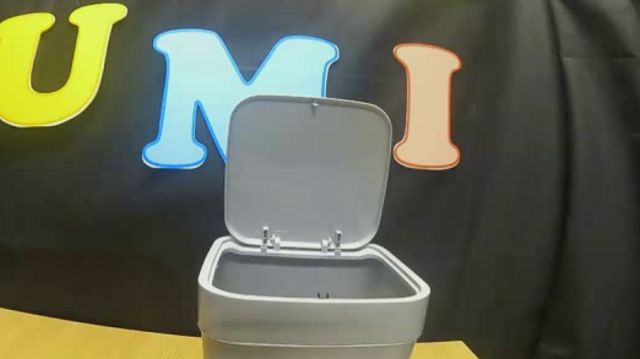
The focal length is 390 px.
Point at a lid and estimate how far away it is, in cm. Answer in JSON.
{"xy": [307, 142], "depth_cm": 43.7}
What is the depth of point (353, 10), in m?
0.642
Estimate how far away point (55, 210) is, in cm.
62.3
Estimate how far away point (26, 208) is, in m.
0.612
